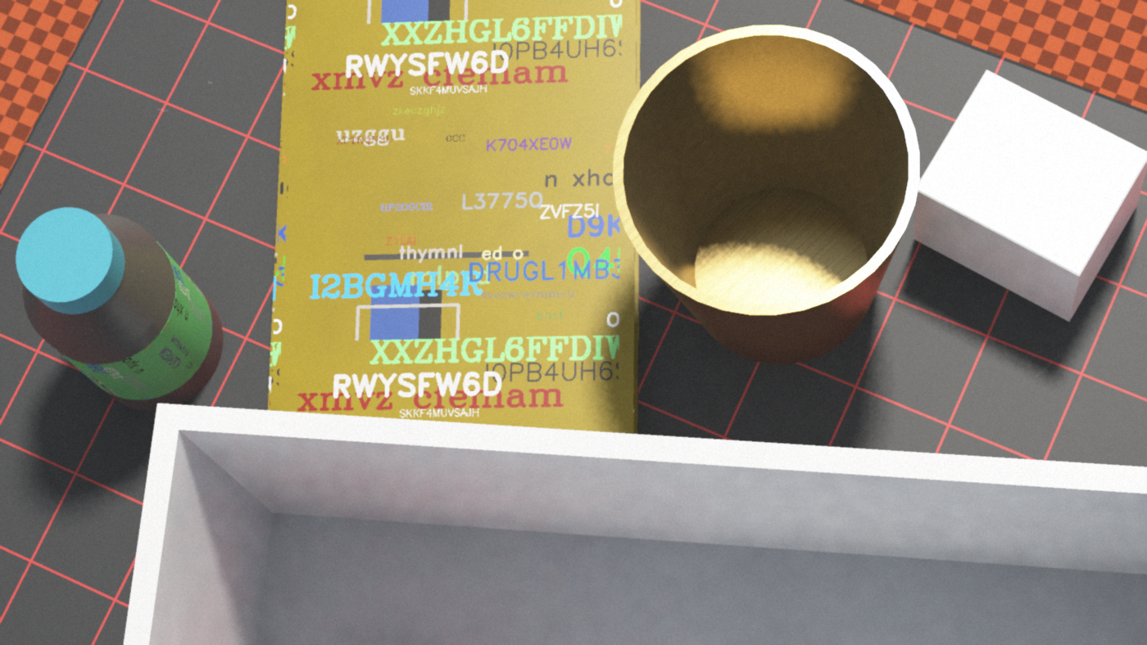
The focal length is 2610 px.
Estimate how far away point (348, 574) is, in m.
0.851
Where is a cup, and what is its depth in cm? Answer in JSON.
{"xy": [768, 187], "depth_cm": 86.8}
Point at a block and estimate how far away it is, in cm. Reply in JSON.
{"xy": [1028, 195], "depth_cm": 80.8}
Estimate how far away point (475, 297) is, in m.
0.859
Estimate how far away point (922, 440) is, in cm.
84.3
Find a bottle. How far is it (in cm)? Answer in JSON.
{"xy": [118, 307], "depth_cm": 80.0}
